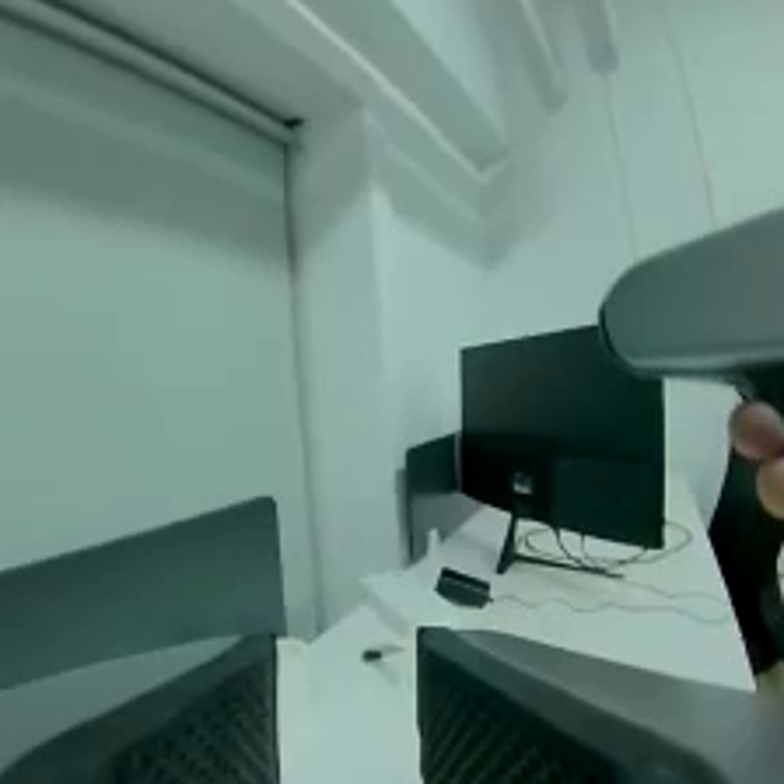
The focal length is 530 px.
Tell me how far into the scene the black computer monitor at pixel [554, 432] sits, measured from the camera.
approximately 912 mm

